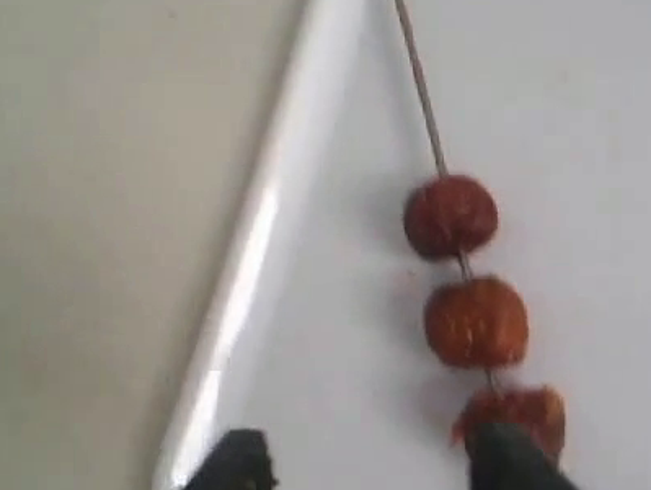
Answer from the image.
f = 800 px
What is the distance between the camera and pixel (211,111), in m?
Around 0.314 m.
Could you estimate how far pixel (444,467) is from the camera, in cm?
23.6 cm, roughly.
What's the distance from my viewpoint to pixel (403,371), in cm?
Roughly 25.0 cm from the viewpoint.
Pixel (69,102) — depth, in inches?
About 13.9 in.
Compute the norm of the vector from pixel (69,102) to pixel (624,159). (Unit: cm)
It comes to 23.4 cm.
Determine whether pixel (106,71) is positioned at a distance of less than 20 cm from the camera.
No
